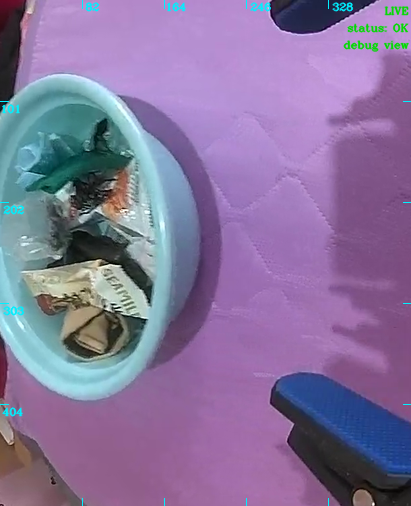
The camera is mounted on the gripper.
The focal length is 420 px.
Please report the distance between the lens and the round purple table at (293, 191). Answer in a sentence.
The distance between the camera and the round purple table at (293, 191) comes out to 29.8 cm.
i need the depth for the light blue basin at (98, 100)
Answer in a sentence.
From where the picture was taken, the light blue basin at (98, 100) is about 26.9 cm away.
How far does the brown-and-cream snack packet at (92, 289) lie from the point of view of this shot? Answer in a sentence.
The brown-and-cream snack packet at (92, 289) is at a depth of 35.8 cm.
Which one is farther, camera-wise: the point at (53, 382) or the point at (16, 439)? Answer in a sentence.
Ranking the point at (53, 382) and the point at (16, 439) by depth, the farther comes out as the point at (16, 439).
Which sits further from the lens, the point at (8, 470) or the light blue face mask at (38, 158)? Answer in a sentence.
Between the light blue face mask at (38, 158) and the point at (8, 470), the one lying at greater depth is the point at (8, 470).
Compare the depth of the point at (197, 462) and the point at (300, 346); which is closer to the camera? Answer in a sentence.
In the comparison between the point at (197, 462) and the point at (300, 346), the closer to the camera is the point at (300, 346).
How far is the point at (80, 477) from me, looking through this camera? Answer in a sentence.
The distance between the lens and the point at (80, 477) is 48.0 cm.
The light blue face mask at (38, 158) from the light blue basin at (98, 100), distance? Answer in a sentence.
Measured in 3D, the distance from the light blue face mask at (38, 158) to the light blue basin at (98, 100) is 9.4 cm.
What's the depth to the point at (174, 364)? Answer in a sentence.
Measured from the camera, the point at (174, 364) is 37.3 cm away.
